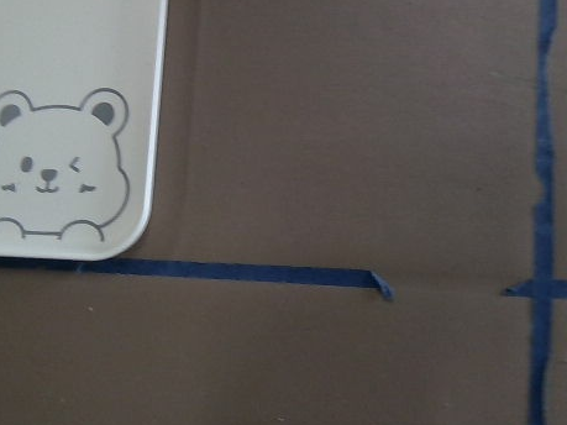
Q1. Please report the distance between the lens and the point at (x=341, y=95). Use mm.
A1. 341 millimetres, roughly.

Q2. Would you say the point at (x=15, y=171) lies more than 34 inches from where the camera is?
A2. No.

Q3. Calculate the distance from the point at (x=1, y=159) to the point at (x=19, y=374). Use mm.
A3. Roughly 140 millimetres.

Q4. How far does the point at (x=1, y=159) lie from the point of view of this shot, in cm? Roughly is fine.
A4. I'd say 38 centimetres.

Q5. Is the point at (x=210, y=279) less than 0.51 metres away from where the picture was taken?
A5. Yes.

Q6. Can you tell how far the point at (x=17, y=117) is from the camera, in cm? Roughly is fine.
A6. Depth: 38 centimetres.

